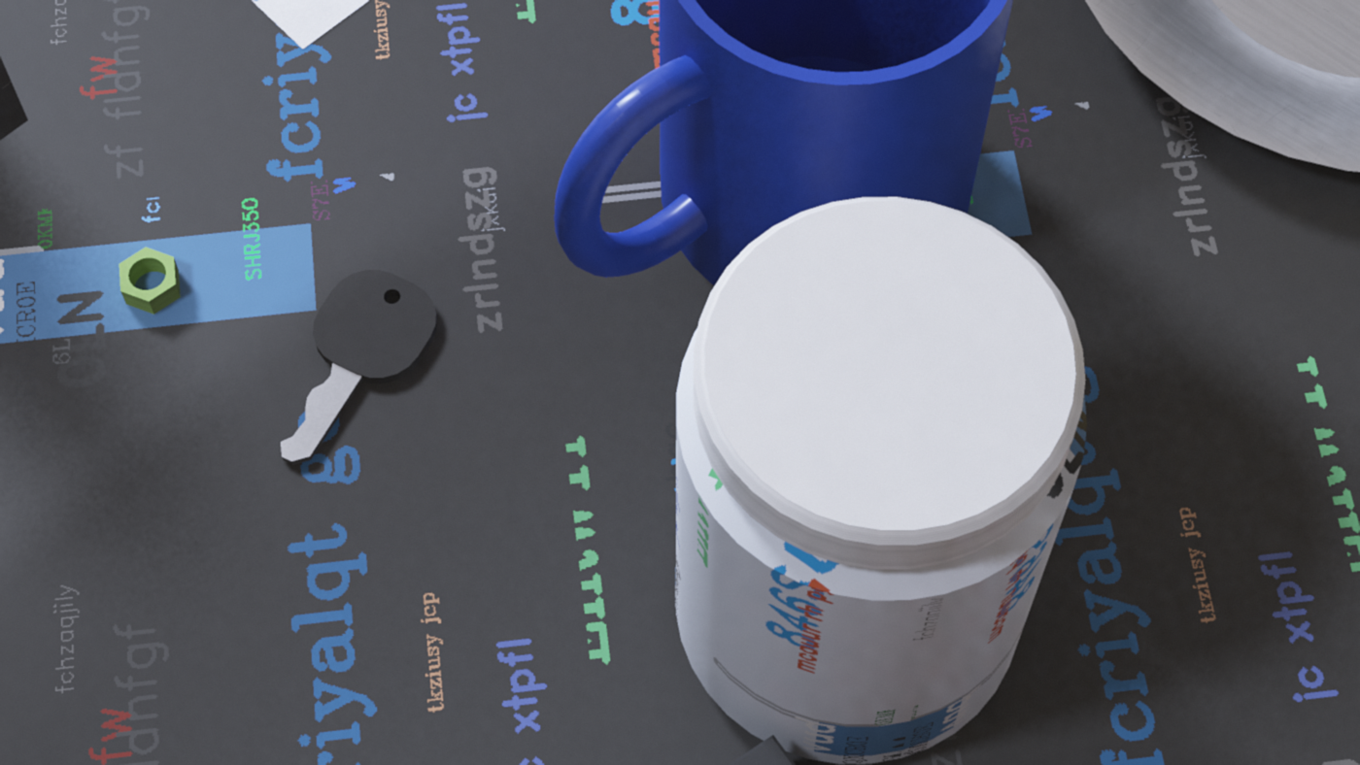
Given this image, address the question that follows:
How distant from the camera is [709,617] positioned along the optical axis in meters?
0.484

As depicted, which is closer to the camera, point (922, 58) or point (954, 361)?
point (954, 361)

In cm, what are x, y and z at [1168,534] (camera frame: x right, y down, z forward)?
(11.0, 3.4, 54.7)

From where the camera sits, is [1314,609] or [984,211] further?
[984,211]

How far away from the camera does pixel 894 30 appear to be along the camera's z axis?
581 millimetres

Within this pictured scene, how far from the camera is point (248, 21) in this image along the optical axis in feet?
1.998

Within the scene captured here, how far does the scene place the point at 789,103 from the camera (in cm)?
49.1

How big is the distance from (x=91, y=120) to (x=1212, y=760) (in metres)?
0.307

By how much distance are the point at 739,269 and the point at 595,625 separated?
0.126 metres

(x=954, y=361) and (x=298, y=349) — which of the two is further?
(x=298, y=349)

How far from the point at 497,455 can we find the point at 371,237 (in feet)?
0.217

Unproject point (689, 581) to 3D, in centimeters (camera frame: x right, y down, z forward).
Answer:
(0.2, 4.0, 48.7)

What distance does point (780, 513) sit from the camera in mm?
420

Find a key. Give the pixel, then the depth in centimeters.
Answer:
[361, 348], 56.4 centimeters

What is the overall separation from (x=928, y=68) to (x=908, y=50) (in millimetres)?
101

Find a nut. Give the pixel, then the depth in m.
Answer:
[145, 266], 0.574 m

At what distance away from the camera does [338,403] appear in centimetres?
55.8

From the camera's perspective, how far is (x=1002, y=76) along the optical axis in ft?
1.976

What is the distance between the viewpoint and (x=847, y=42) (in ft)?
1.945
